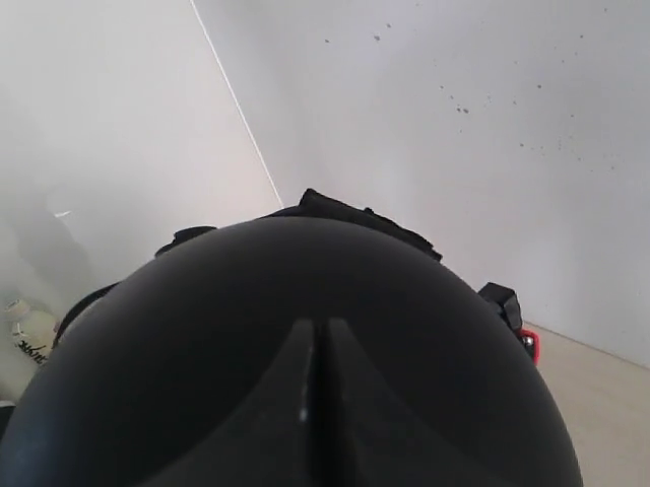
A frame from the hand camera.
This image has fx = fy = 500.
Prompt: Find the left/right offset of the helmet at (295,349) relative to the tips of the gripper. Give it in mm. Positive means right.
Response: -5

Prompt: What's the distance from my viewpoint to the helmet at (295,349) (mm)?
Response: 99

